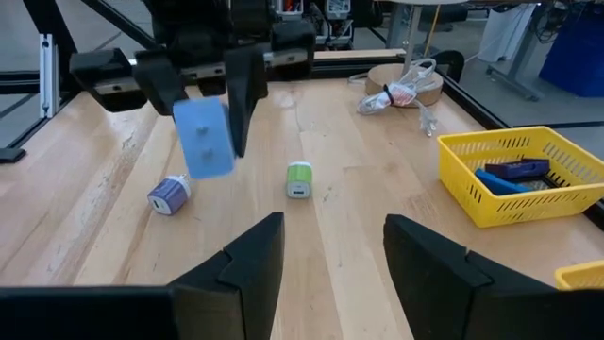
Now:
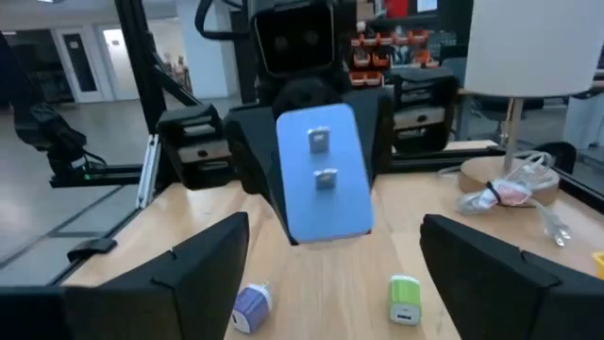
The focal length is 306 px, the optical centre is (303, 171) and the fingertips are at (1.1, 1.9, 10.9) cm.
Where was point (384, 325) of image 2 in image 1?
[283, 201]
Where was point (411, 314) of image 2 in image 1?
[304, 190]
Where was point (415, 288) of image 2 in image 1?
[308, 171]
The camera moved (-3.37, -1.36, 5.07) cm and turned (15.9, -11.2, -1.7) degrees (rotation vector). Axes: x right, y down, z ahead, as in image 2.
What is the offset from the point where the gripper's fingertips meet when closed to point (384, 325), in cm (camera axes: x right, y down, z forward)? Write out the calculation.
Match in image 1: (283, 201)
Lens distortion: small
With the camera's turn undone = (283, 201) rotated by (-15.9, 11.2, 1.7) degrees = (342, 293)
Disparity in x = 342 - 384 = -42 px
Pixels from centre = 342 - 303 = 39 px
Depth = (focal length * move right - pixels from centre * move ahead) / disparity = (306 * (-3.37) - 39 * 5.07) / (-42) = (-1031.22 - 197.73) / (-42) = -1228.95 / (-42) = 29.3 cm
Right of the camera = (x - centre x) * depth / focal length = (384 - 303) * 29.3 / 306 = 7.8 cm
Down from the camera = (y - centre y) * depth / focal length = (325 - 171) * 29.3 / 306 = 14.7 cm
From the fingertips = (right, down, depth) - fingertips = (7.8, 14.7, 29.3) - (1.1, 1.9, 10.9) = (6.7, 12.8, 18.4) cm
If I closed now, would that point be between the fingertips? no
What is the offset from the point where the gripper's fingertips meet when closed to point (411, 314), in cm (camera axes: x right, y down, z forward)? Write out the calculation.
Match in image 1: (304, 190)
Lens distortion: small
With the camera's turn undone = (304, 190) rotated by (-15.9, 11.2, 1.7) degrees = (365, 282)
Disparity in x = 365 - 411 = -46 px
Pixels from centre = 365 - 303 = 62 px
Depth = (focal length * move right - pixels from centre * move ahead) / disparity = (306 * (-3.37) - 62 * 5.07) / (-46) = (-1031.22 - 314.34) / (-46) = -1345.56 / (-46) = 29.3 cm
Right of the camera ~ 10.5 cm
Down from the camera ~ 13.9 cm
From the fingertips = (right, down, depth) - fingertips = (10.5, 13.9, 29.3) - (1.1, 1.9, 10.9) = (9.4, 12.0, 18.4) cm
If I closed now, would that point be between the fingertips? no
